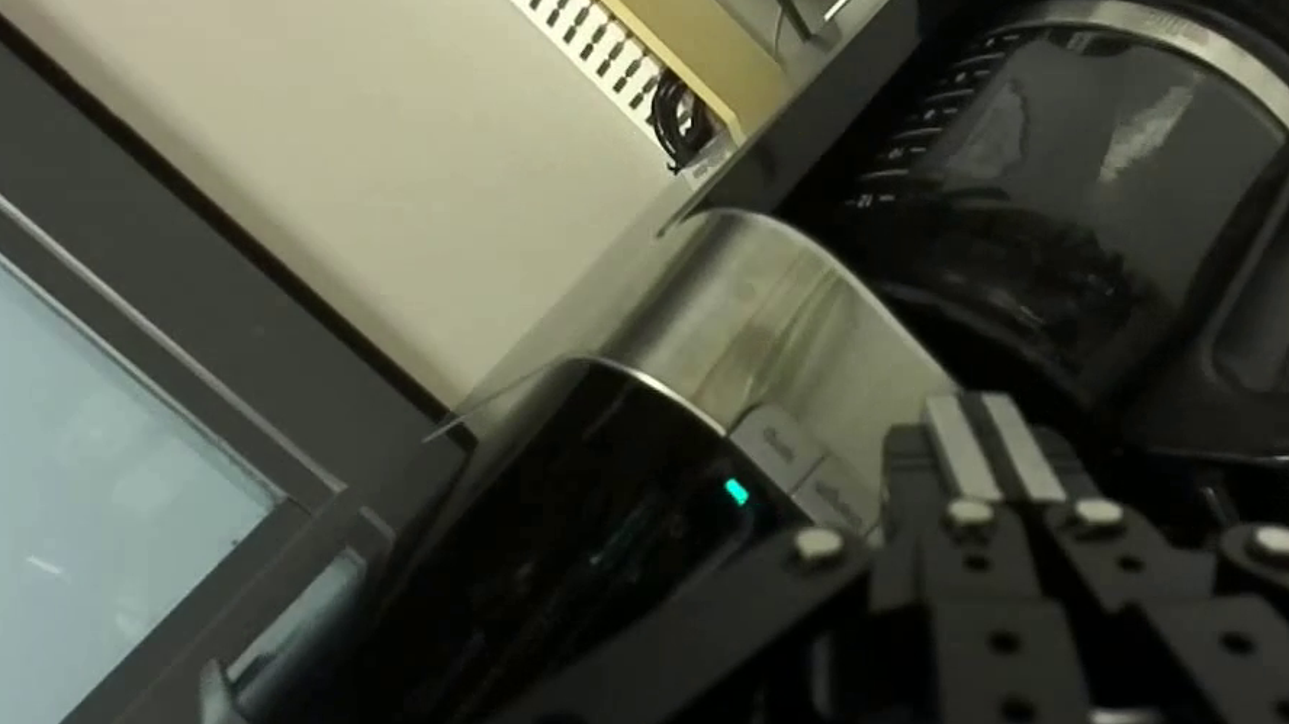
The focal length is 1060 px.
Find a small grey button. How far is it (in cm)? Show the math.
Pixel: (771, 437)
Opposite edges: (746, 414), (806, 473)
Apparent size = sqrt((806 - 746)^2 + (473 - 414)^2) = 84 px
Actual size: about 1.5 cm
Distance from the camera = focal length * actual size / apparent size = 1060 * 1.5 / 84 = 18.9 cm
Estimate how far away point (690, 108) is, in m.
0.595
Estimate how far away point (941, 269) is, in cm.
27.5
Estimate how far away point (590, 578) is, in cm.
18.1
